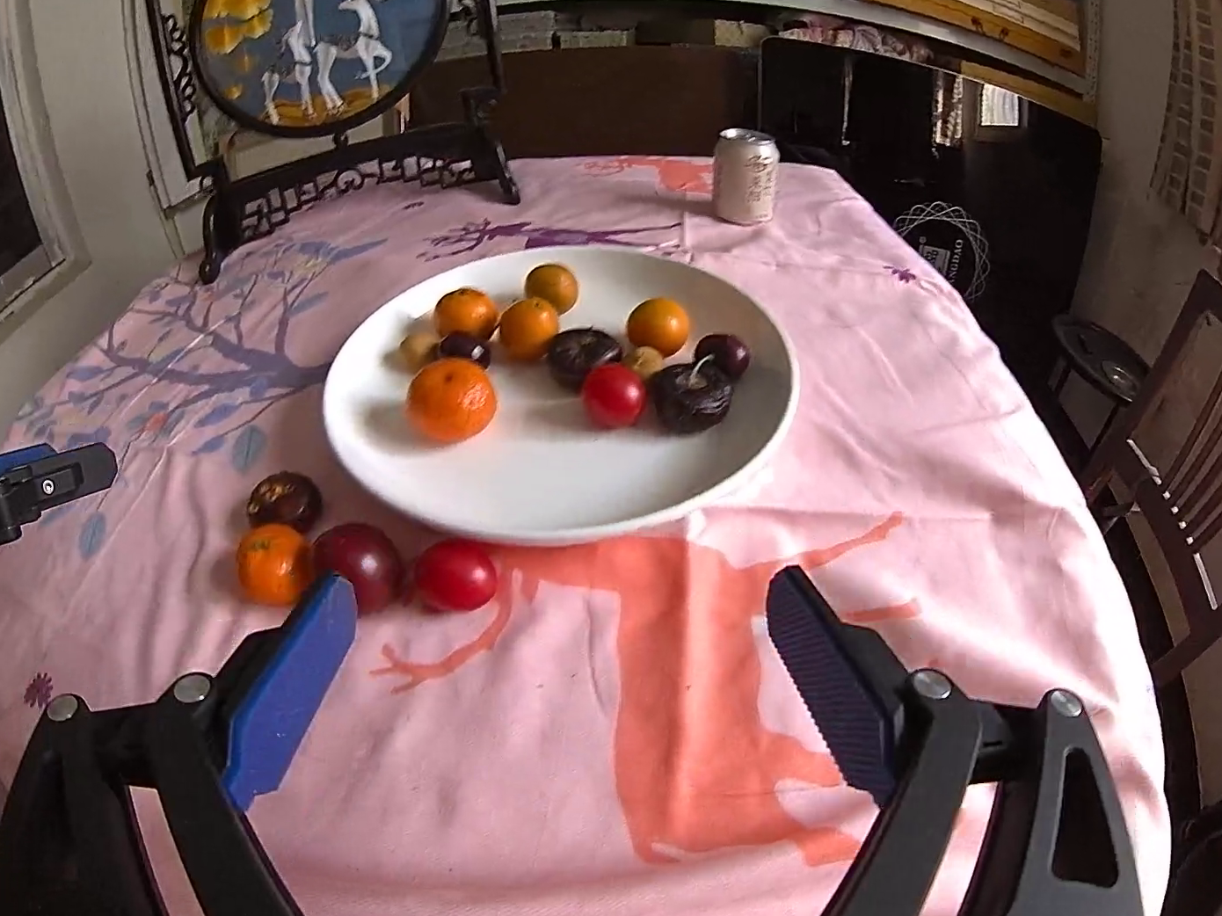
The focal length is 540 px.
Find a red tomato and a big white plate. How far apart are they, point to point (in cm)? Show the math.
Red tomato: pixel (613, 396), depth ≈ 26.0 cm
Big white plate: pixel (749, 422), depth ≈ 25.3 cm
Offset across the image ≈ 6.8 cm
Depth offset = 26.0 - 25.3 = 0.7 cm
Total distance = √(offset across the image² + depth offset²) = √(6.8² + 0.7²) = 6.8 cm
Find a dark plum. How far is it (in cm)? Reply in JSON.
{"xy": [362, 564], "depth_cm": 19.6}
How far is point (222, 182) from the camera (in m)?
0.509
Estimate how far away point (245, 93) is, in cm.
45.1
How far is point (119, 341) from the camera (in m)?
0.435
